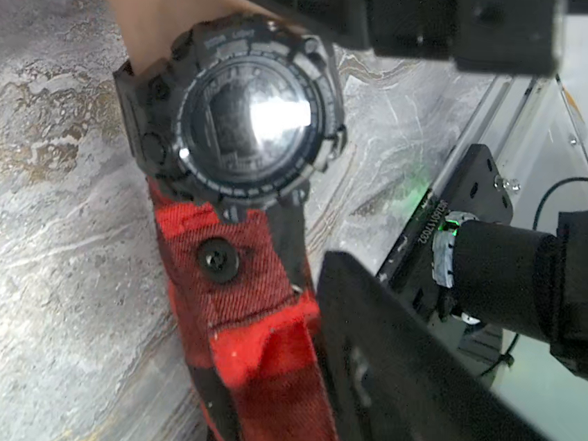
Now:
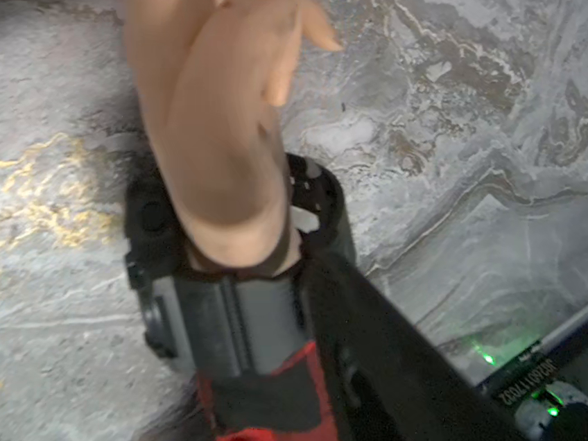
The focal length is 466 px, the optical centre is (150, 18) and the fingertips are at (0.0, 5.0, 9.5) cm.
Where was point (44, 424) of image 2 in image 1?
[54, 359]
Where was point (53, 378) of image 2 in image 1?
[52, 310]
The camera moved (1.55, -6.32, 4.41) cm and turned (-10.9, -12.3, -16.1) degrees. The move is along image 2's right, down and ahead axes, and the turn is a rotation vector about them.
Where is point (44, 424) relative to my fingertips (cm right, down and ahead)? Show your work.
In image 1: (54, 359)
Lens distortion: small
Without the rotation = (54, 359) rotated by (10.9, 12.3, 16.1) degrees = (92, 209)
Disparity in y = 209 − 424 = -215 px
Pixels from centre = 209 − 18 = 191 px
Depth = (focal length × move down − pixels from centre × move ahead) / disparity = (466 × (-6.32) − 191 × 4.41) / (-215) = (-2945.12 − 842.31) / (-215) = -3787.43 / (-215) = 17.6 cm
Right of the camera ≈ -4.0 cm
Down from the camera ≈ 14.4 cm
From the fingertips = (right, down, depth) − fingertips = (-4.0, 14.4, 17.6) − (0.0, 5.0, 9.5) = (-4.0, 9.4, 8.1) cm
Would the fingertips close on that exact spot? no
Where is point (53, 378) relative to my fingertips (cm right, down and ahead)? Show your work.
In image 1: (52, 310)
Lens distortion: small
Without the rotation = (52, 310) rotated by (10.9, 12.3, 16.1) degrees = (100, 172)
Disparity in y = 172 − 378 = -206 px
Pixels from centre = 172 − 18 = 154 px
Depth = (focal length × move down − pixels from centre × move ahead) / disparity = (466 × (-6.32) − 154 × 4.41) / (-206) = (-2945.12 − 679.14) / (-206) = -3624.26 / (-206) = 17.6 cm
Right of the camera ≈ -3.6 cm
Down from the camera ≈ 12.8 cm
From the fingertips = (right, down, depth) − fingertips = (-3.6, 12.8, 17.6) − (0.0, 5.0, 9.5) = (-3.6, 7.8, 8.1) cm
Would the fingertips close on that exact spot? no
